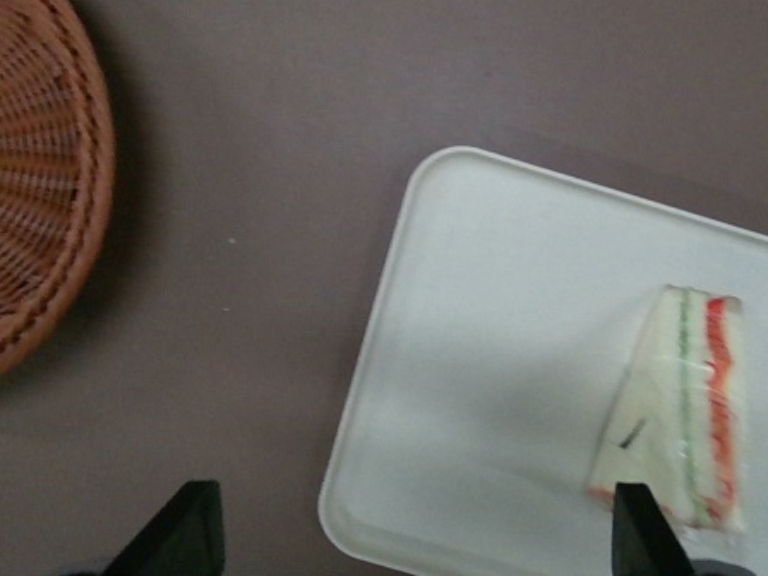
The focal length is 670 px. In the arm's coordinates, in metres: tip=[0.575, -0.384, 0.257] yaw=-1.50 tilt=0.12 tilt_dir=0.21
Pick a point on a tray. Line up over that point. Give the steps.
Tray: pixel (527, 270)
Going straight down, the gripper lands at: (458, 341)
Gap right in the image ≈ 0.043 m
Gap up in the image ≈ 0.044 m
Image right, in the arm's axes = (cos(yaw), sin(yaw)) = (cos(-1.50), sin(-1.50)) = (0.071, -0.997)
Image up, in the arm's axes = (-sin(yaw), cos(yaw)) = (0.997, 0.071)
Move = gap right * image right + gap up * image up = 0.043 * (0.071, -0.997) + 0.044 * (0.997, 0.071) = (0.047, -0.040) m
Target = tip + move = (0.575, -0.384) + (0.047, -0.040) = (0.622, -0.424) m
Distance to move = sqrt(0.047^2 + (-0.040)^2) = 0.062 m
Lined up already (within 0.02 m)? 0.062 >= 0.02, so no
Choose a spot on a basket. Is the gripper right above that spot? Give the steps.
Basket: pixel (16, 132)
Going straight down, the gripper lands at: (458, 341)
Gap right in the image ≈ -0.263 m
Gap up in the image ≈ 0.131 m
Image right, in the arm's axes = (cos(yaw), sin(yaw)) = (cos(-1.50), sin(-1.50)) = (0.071, -0.997)
Image up, in the arm's axes = (-sin(yaw), cos(yaw)) = (0.997, 0.071)
Move = gap right * image right + gap up * image up = -0.263 * (0.071, -0.997) + 0.131 * (0.997, 0.071) = (0.112, 0.272) m
Target = tip + move = (0.575, -0.384) + (0.112, 0.272) = (0.687, -0.112) m
Distance to move = sqrt(0.112^2 + 0.272^2) = 0.294 m
Lined up (within 0.02 m)? 0.294 >= 0.02, so no
